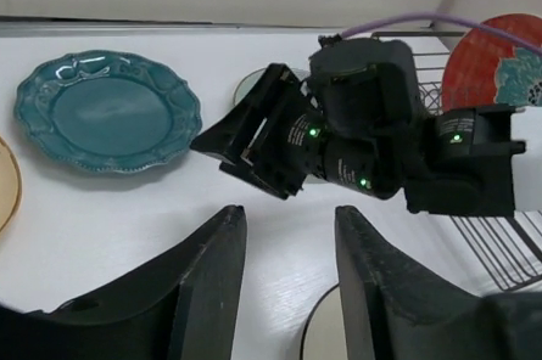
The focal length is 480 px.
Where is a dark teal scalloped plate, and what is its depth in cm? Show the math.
Pixel: (101, 111)
Opposite edges: (15, 108), (198, 114)
Apparent size = sqrt((198 - 15)**2 + (114 - 108)**2) = 183 px
Physical size ~ 19.9 cm
Depth = focal length * physical size / apparent size = 480 * 19.9 / 183 = 52.2 cm
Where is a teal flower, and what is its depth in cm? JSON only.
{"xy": [529, 80], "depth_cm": 66.7}
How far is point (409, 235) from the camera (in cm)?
60.7
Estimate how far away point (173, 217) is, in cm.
51.1
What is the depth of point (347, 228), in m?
0.12
